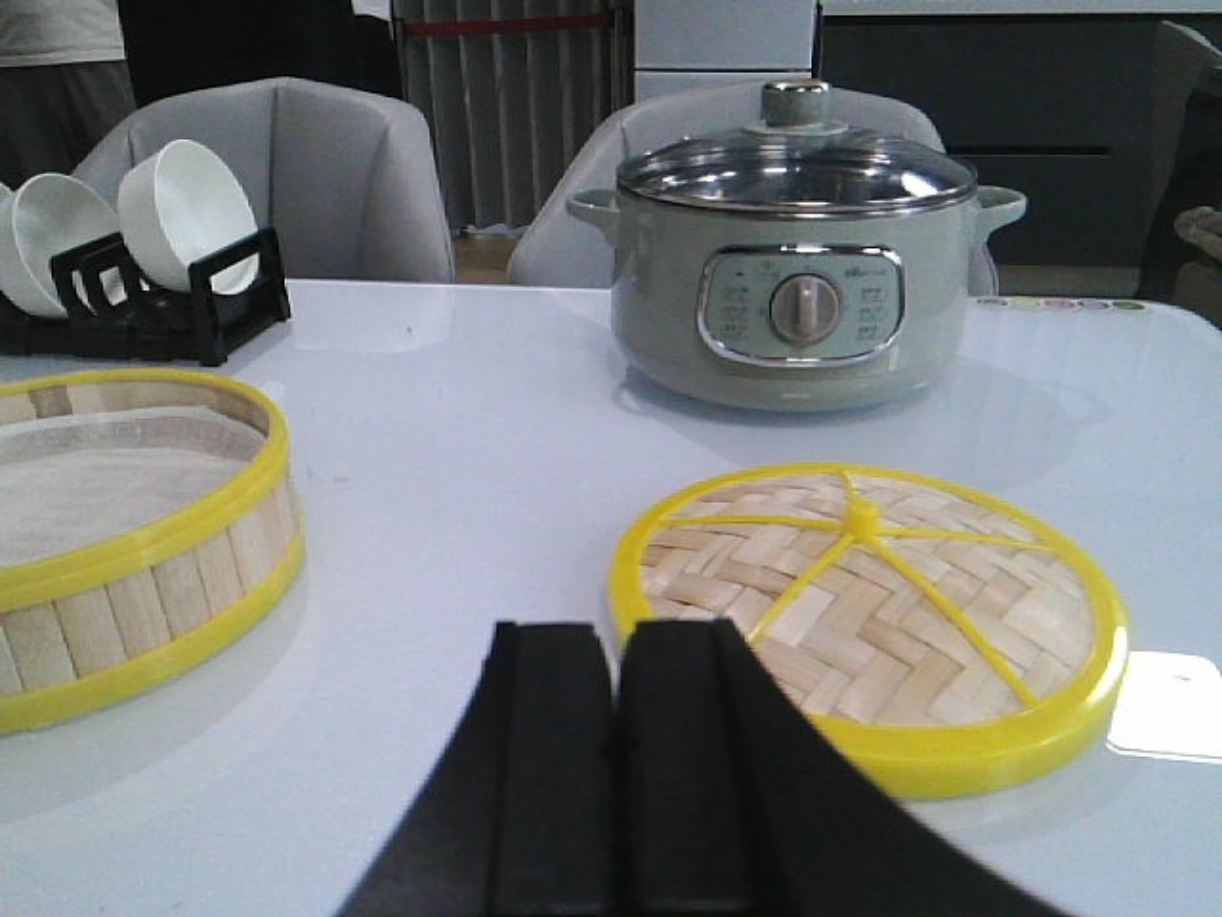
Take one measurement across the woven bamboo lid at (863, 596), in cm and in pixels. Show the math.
Actual size ≈ 21.4 cm
Edges: (684, 491), (1097, 734)
Size in the image = sqrt((1097 - 684)^2 + (734 - 491)^2) = 479 px
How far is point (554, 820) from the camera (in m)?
0.080
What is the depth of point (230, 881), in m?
0.306
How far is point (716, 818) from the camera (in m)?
0.082
